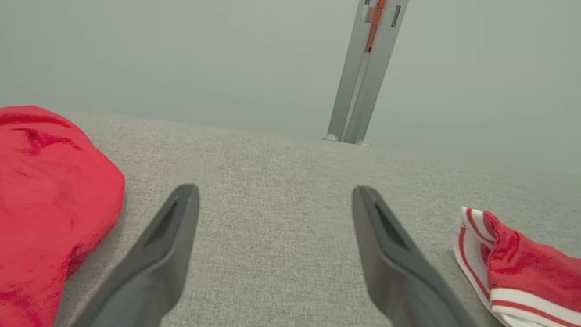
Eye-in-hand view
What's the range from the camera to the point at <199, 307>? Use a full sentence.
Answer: From where the picture was taken, the point at <199, 307> is about 22.0 cm away.
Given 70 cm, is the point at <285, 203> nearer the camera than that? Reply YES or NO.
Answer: YES.
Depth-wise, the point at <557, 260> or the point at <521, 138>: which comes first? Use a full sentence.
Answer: Measured from the camera, the closer of the point at <557, 260> and the point at <521, 138> is the point at <557, 260>.
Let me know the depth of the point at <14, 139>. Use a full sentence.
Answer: The point at <14, 139> appears at a camera distance of 28.6 cm.
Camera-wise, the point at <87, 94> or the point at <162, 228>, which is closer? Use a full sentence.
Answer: Of the point at <87, 94> and the point at <162, 228>, the lower depth value goes to the point at <162, 228>.
